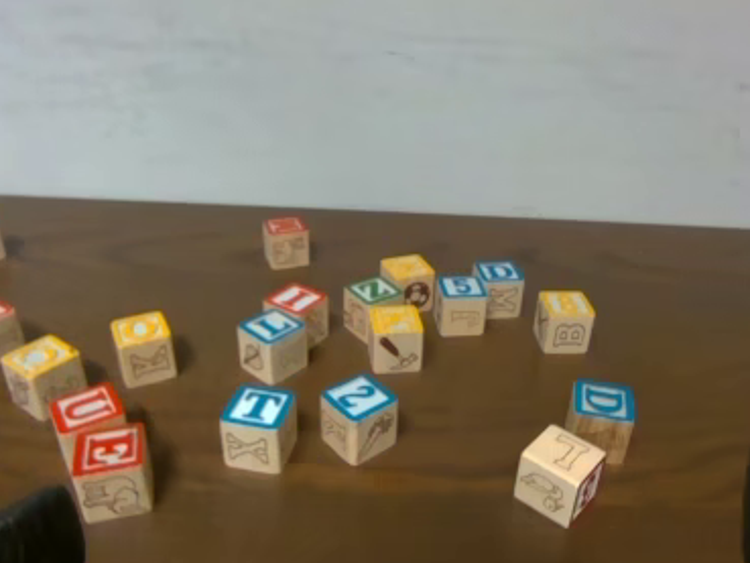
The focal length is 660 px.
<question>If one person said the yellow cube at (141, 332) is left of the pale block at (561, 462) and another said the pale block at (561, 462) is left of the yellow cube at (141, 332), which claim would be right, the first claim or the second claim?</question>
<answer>the first claim</answer>
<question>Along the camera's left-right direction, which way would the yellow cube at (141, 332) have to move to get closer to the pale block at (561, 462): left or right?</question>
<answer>right</answer>
